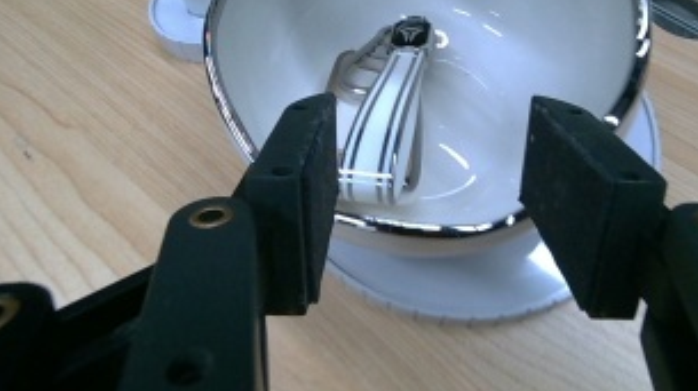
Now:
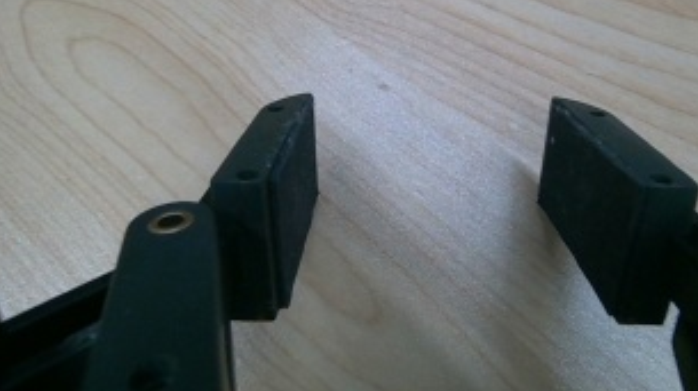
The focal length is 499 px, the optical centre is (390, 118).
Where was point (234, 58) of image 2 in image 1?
out of view
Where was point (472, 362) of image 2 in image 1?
out of view
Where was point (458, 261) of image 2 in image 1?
out of view
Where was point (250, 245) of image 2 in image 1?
on the gripper
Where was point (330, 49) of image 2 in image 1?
out of view
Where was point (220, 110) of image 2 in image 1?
out of view
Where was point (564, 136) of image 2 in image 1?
on the gripper
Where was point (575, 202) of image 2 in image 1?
on the gripper
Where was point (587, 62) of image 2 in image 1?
out of view
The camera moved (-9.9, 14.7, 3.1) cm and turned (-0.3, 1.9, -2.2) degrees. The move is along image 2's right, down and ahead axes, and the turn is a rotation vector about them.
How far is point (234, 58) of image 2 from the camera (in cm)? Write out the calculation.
Same point in image 1: out of view, so can't triangulate
Depth: about 12.6 cm
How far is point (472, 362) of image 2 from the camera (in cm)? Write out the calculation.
Same point in image 1: out of view, so can't triangulate
Depth: about 9.2 cm
